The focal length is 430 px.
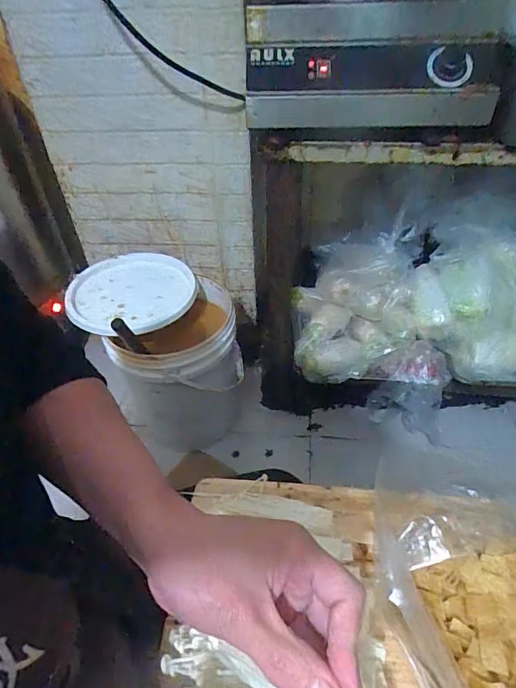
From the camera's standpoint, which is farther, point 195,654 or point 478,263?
point 478,263

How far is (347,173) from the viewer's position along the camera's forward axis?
1.178m

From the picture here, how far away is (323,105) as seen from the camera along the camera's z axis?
66.2cm

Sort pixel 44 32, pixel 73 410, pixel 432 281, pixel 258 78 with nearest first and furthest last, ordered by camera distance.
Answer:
1. pixel 73 410
2. pixel 258 78
3. pixel 44 32
4. pixel 432 281

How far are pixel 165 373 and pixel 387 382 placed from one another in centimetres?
58.2

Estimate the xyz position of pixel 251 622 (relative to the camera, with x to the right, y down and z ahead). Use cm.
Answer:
(-0.4, 15.1, 23.5)

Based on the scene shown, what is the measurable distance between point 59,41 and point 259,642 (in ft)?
3.402

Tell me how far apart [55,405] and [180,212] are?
1018mm

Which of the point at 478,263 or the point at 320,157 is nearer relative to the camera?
the point at 320,157

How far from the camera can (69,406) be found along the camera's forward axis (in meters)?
0.350

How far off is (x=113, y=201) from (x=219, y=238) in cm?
32.1

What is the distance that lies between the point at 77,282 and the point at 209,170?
1.554 feet

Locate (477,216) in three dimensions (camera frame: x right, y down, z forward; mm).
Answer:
(582, -339, 1153)

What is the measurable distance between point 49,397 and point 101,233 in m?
1.130

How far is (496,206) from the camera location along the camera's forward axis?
1.129 metres

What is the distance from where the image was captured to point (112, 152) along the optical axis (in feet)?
3.740

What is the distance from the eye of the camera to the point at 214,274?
1.433 metres

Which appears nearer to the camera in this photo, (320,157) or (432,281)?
(320,157)

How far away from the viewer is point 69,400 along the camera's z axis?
35.1 centimetres

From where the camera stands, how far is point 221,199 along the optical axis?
1.207m

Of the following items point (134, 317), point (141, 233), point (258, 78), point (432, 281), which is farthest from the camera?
point (141, 233)

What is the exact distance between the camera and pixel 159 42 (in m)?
0.881

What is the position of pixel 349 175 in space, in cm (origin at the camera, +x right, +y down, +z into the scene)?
(24.9, -46.1, 118.9)
